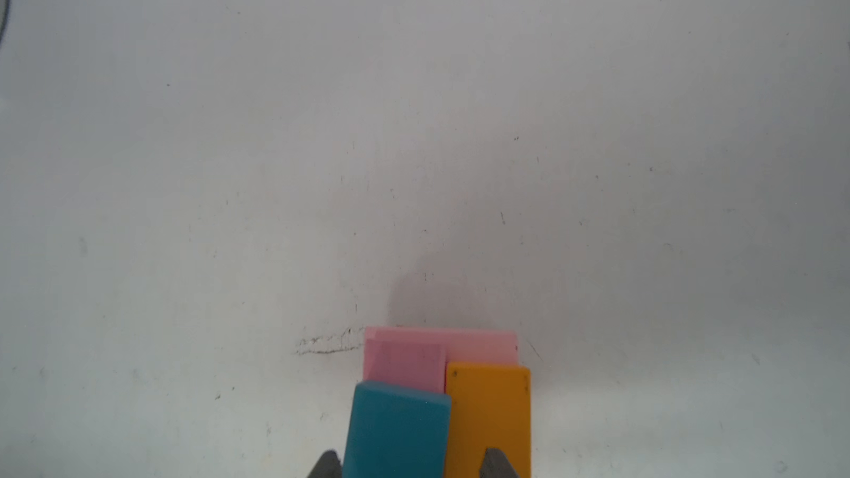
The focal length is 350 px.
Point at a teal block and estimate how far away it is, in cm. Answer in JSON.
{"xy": [396, 443], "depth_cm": 10.8}
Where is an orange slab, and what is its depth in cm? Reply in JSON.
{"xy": [488, 391], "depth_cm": 11.7}
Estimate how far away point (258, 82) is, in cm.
19.6
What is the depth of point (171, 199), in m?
0.191
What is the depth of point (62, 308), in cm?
19.0
